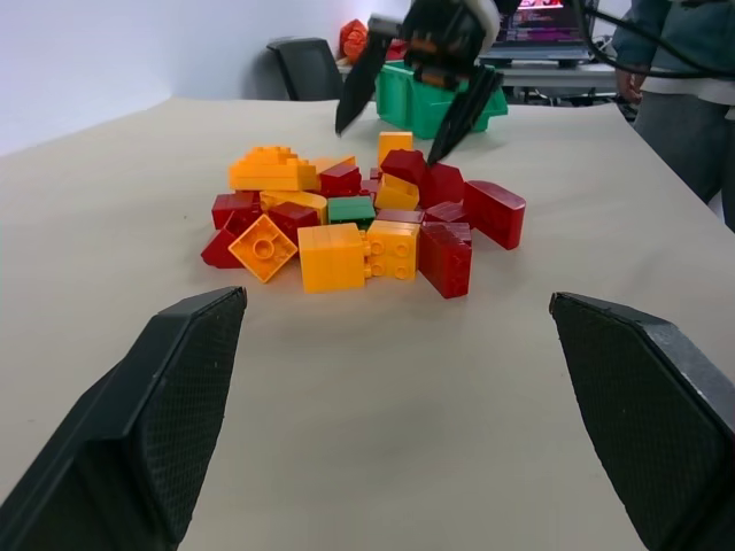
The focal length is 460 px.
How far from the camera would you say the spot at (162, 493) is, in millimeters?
Around 63 mm.
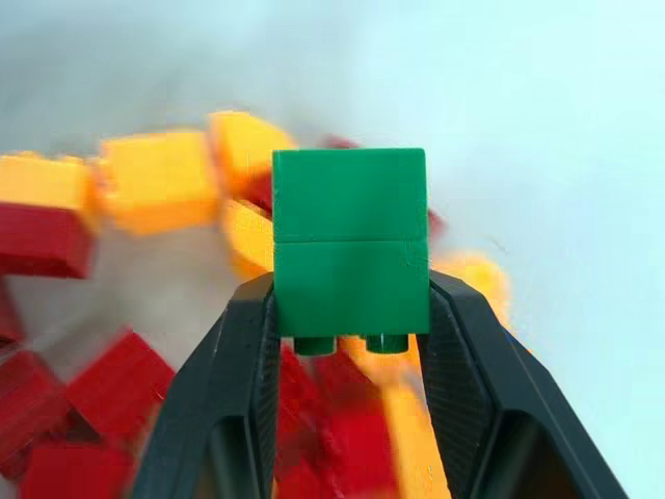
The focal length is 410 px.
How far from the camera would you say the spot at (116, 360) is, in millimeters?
Around 131 mm.
